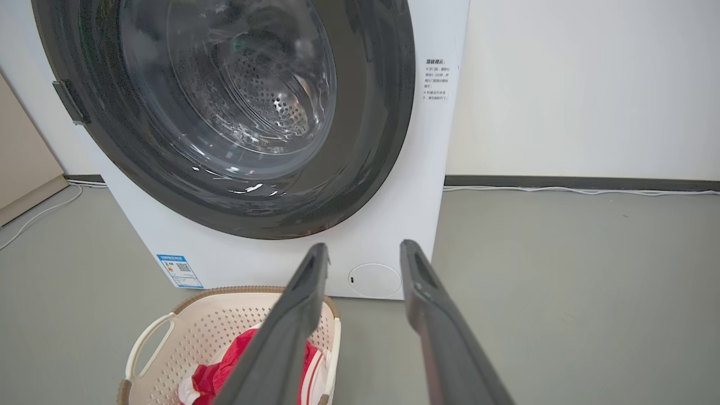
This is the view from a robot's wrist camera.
Prompt: Is the point at [56, 176] more than 0.8 m from where the picture was taken? (Y/N)
Response: Y.

Prompt: For the point at [293, 123] and the point at [66, 144], which is farther from the camera?
Response: The point at [66, 144].

Prompt: At what distance from the camera does the point at [337, 215] appear?
Response: Approximately 0.454 m.

Prompt: what's the real distance the point at [182, 235] to the point at [337, 215]
Response: Approximately 0.354 m.

Prompt: In the actual world, the point at [387, 107] is how far from the point at [585, 77]?
Response: Approximately 0.854 m.

